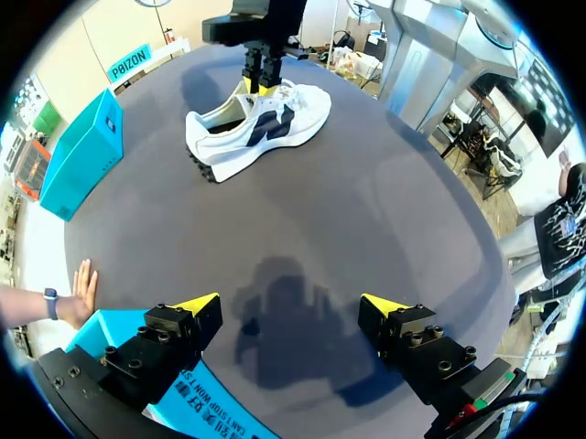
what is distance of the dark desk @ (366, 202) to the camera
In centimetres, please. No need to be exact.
Depth: 30 centimetres.
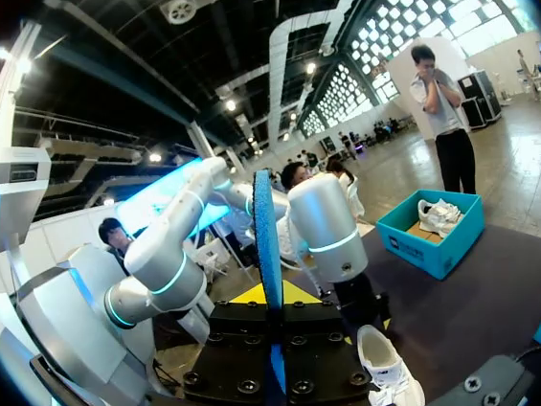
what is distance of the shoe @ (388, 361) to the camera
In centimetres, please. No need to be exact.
Depth: 27 centimetres.
